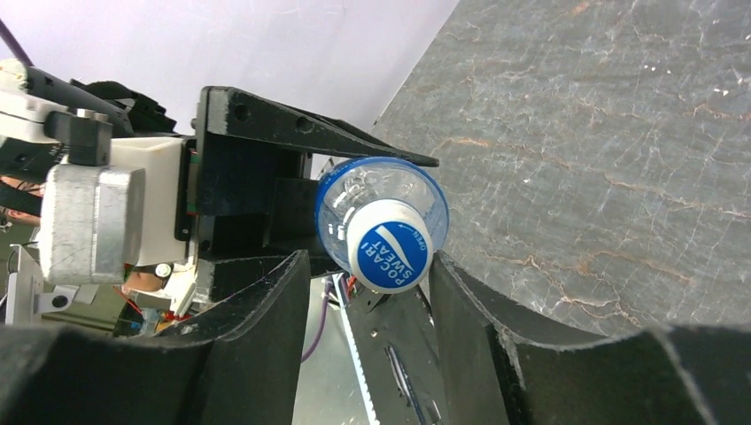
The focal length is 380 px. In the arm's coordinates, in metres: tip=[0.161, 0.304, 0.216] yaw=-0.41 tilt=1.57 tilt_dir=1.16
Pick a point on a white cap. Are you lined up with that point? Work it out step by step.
White cap: at (390, 243)
Spot straight below the gripper: (610, 364)
Gap right in the image ≈ 0.020 m (measured in the arm's xy plane; from this camera angle, the point appears left of the landing spot)
Gap up in the image ≈ -0.008 m (measured in the arm's xy plane; from this camera angle, the point appears above the landing spot)
Image right, in the arm's axes = (cos(yaw), sin(yaw)) = (cos(-0.41), sin(-0.41)) = (0.917, -0.399)
Image up, in the arm's axes = (-sin(yaw), cos(yaw)) = (0.399, 0.917)
Move = gap right × image right + gap up × image up = 0.020 × (0.917, -0.399) + (-0.008) × (0.399, 0.917) = (0.015, -0.015) m
Goal = tip + move = (0.161, 0.304) + (0.015, -0.015) = (0.176, 0.289) m
Length of the move = √(0.015² + (-0.015)²) = 0.021 m
Lined up (within 0.02 m)? 0.021 ≥ 0.02, so no
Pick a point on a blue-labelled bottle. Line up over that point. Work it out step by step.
Blue-labelled bottle: at (382, 207)
Spot straight below the gripper: (610, 364)
Gap right in the image ≈ 0.021 m (measured in the arm's xy plane; from this camera angle, the point appears left of the landing spot)
Gap up in the image ≈ 0.005 m
Image right, in the arm's axes = (cos(yaw), sin(yaw)) = (cos(-0.41), sin(-0.41)) = (0.917, -0.399)
Image up, in the arm's axes = (-sin(yaw), cos(yaw)) = (0.399, 0.917)
Move = gap right × image right + gap up × image up = 0.021 × (0.917, -0.399) + 0.005 × (0.399, 0.917) = (0.021, -0.004) m
Goal = tip + move = (0.161, 0.304) + (0.021, -0.004) = (0.182, 0.300) m
Length of the move = √(0.021² + (-0.004)²) = 0.021 m
Lined up before the move (within 0.02 m)? 0.021 ≥ 0.02, so no
